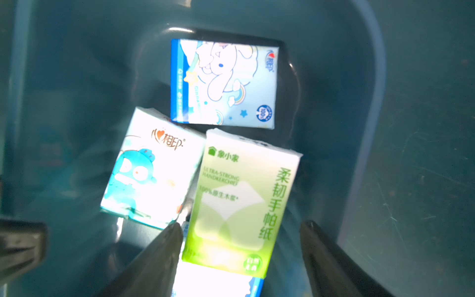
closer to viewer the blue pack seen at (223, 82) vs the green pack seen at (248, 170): The green pack.
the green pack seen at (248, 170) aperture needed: 48 mm.
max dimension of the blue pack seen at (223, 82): 70 mm.
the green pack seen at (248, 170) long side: 68 mm.
